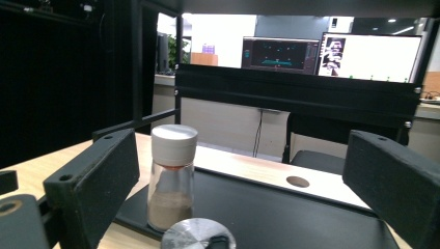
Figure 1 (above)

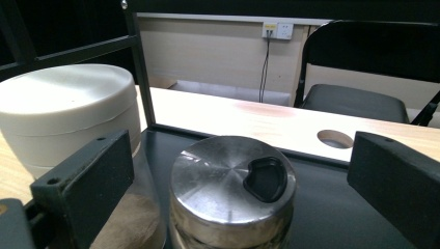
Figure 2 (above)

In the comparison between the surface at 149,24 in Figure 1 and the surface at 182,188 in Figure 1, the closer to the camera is the surface at 182,188 in Figure 1.
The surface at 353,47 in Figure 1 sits 157 centimetres from the camera.
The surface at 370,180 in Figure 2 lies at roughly 8 centimetres from the camera.
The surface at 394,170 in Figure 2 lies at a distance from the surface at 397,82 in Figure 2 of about 143 centimetres.
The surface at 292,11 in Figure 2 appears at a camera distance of 18 centimetres.
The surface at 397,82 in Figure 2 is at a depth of 118 centimetres.
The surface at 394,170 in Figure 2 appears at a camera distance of 7 centimetres.
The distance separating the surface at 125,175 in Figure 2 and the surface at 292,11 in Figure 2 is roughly 17 centimetres.
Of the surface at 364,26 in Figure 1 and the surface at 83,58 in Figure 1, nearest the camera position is the surface at 83,58 in Figure 1.
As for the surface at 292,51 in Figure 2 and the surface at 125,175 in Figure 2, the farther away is the surface at 292,51 in Figure 2.
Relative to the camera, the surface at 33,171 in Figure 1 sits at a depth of 39 centimetres.
